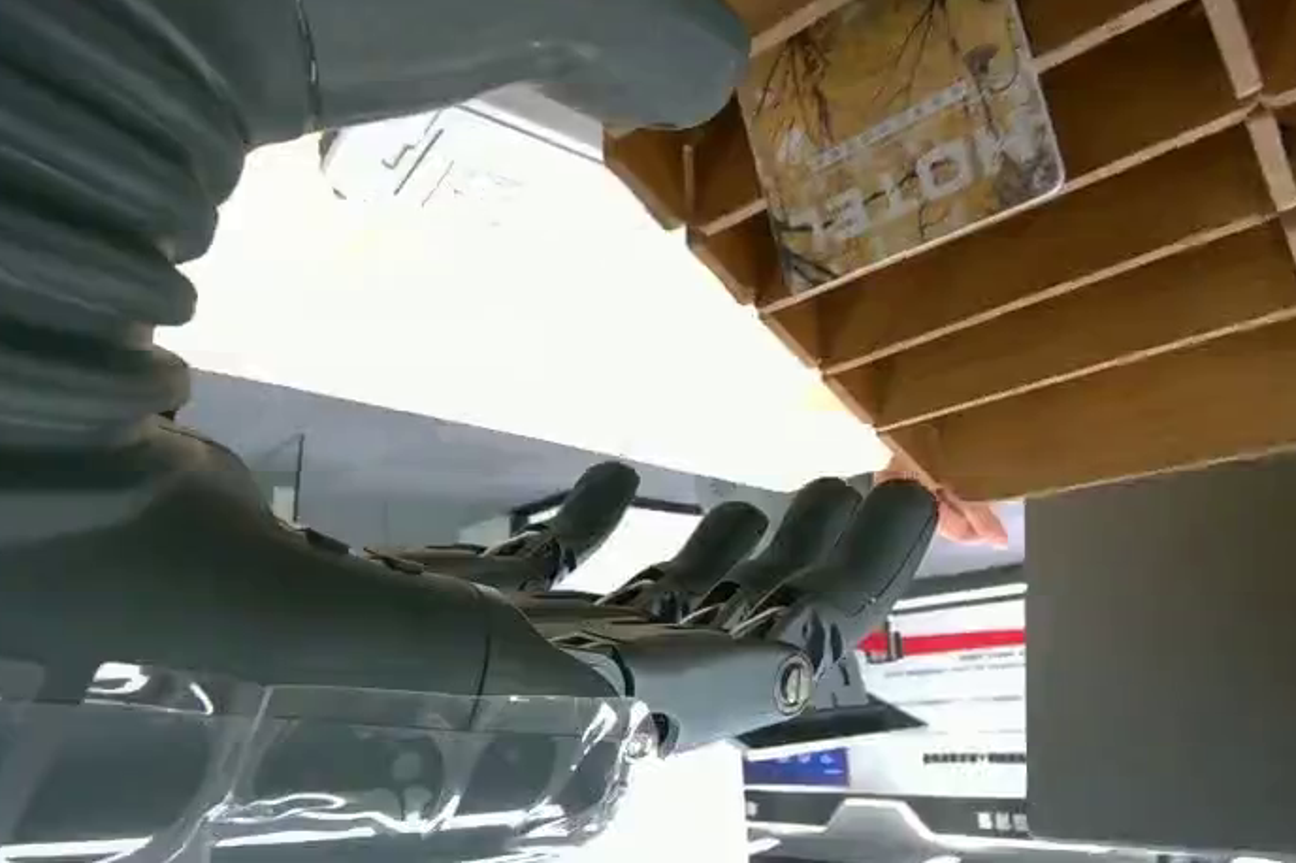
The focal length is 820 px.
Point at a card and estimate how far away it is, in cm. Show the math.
Position in the image: (893, 117)
Edges: (756, 167), (1028, 60)
Size in the image = √((1028 − 756)² + (167 − 60)²) = 292 px
Real size ≈ 5.2 cm
Depth = focal length × real size / size in the image = 820 × 5.2 / 292 = 14.6 cm
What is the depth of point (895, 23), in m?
0.14
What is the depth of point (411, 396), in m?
0.48
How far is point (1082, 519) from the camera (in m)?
0.30
